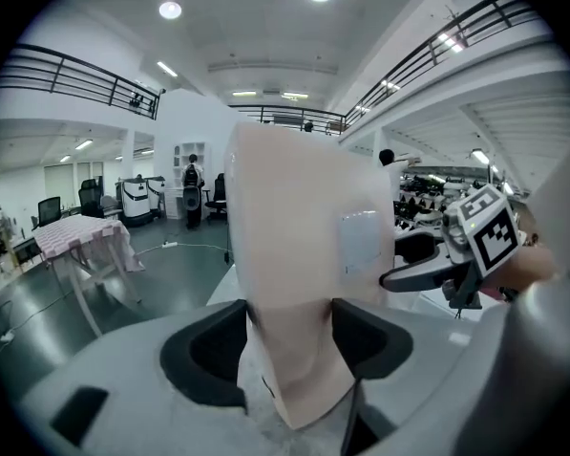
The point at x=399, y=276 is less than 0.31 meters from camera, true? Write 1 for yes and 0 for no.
1
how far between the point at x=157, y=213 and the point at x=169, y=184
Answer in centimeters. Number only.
83.4
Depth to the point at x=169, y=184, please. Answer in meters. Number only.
3.116
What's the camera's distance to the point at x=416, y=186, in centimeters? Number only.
154.7
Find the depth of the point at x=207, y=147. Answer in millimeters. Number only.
2944
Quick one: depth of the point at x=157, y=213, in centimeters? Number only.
289.2
